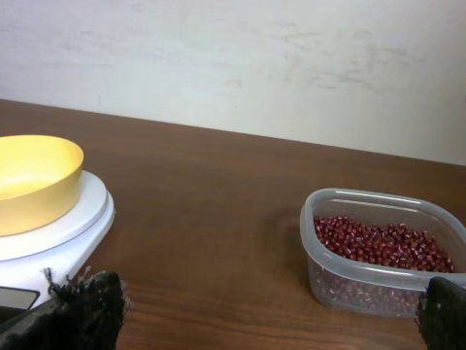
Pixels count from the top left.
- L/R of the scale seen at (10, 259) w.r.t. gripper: left
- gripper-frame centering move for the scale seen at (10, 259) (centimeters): left: 22.1, down: 10.0
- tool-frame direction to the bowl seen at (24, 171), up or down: down
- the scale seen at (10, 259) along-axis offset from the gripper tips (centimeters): 13.2
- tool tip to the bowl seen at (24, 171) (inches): 14.0
